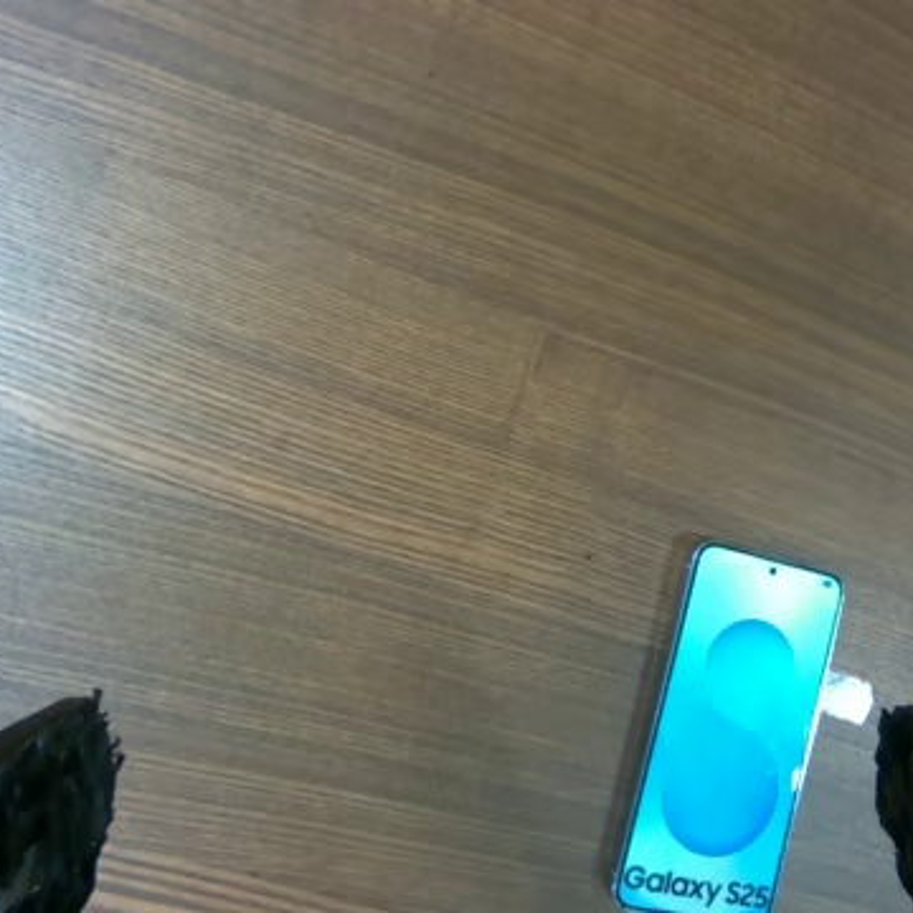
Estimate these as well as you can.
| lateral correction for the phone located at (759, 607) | right |
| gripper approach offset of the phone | 20.1cm |
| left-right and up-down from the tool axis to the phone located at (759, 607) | 10.0cm to the right, 12.7cm down |
